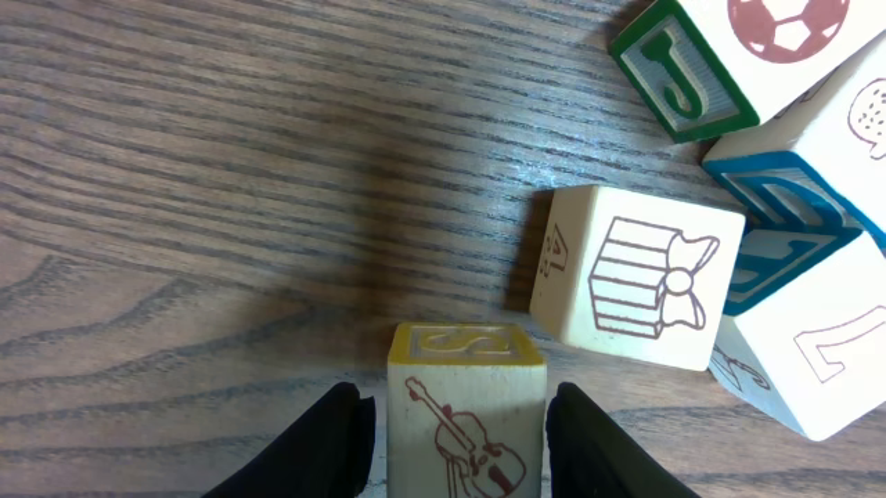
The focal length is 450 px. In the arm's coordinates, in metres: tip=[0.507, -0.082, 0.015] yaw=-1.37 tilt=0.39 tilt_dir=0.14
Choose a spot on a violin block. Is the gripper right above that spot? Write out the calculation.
Violin block: pixel (465, 367)
Going straight down, the gripper lands at: (439, 408)
Error right in the picture ~ 0.005 m
Error up in the picture ~ 0.013 m
Picture right, in the arm's axes = (cos(yaw), sin(yaw)) = (cos(-1.37), sin(-1.37)) = (0.199, -0.980)
Picture up, in the arm's axes = (-sin(yaw), cos(yaw)) = (0.980, 0.199)
Move = error right * picture right + error up * picture up = 0.005 * (0.199, -0.980) + 0.013 * (0.980, 0.199) = (0.014, -0.002) m
Target = tip + move = (0.507, -0.082) + (0.014, -0.002) = (0.521, -0.084) m
Distance to move = sqrt(0.014**2 + (-0.002)**2) = 0.014 m
Lined up (within 0.02 m)? 0.014 < 0.02, so yes
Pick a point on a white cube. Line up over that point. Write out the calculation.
White cube: pixel (800, 166)
Going straight down, the gripper lands at: (439, 408)
Error right in the picture ~ 0.066 m
Error up in the picture ~ 0.051 m
Picture right, in the arm's axes = (cos(yaw), sin(yaw)) = (cos(-1.37), sin(-1.37)) = (0.199, -0.980)
Picture up, in the arm's axes = (-sin(yaw), cos(yaw)) = (0.980, 0.199)
Move = error right * picture right + error up * picture up = 0.066 * (0.199, -0.980) + 0.051 * (0.980, 0.199) = (0.063, -0.055) m
Target = tip + move = (0.507, -0.082) + (0.063, -0.055) = (0.570, -0.137) m
Distance to move = sqrt(0.063**2 + (-0.055)**2) = 0.084 m
Lined up already (within 0.02 m)? 0.084 >= 0.02, so no
